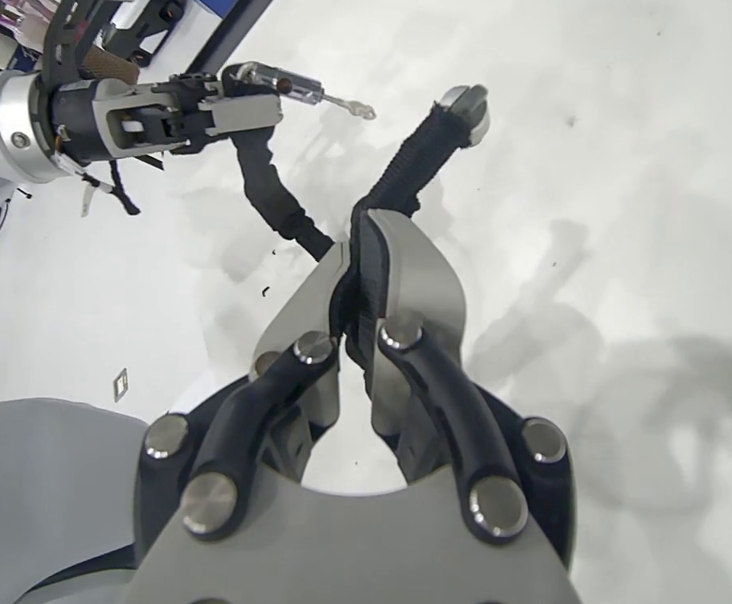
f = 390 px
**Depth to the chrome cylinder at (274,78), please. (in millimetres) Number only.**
241

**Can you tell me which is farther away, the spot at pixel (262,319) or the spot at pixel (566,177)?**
spot at pixel (262,319)

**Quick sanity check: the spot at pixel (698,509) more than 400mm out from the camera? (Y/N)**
N

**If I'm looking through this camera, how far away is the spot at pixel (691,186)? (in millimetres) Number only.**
212

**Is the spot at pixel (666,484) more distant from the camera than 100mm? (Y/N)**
Y

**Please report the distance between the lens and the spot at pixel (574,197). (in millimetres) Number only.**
251

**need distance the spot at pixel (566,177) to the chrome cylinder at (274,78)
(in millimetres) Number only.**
215

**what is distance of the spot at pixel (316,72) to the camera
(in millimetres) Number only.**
435

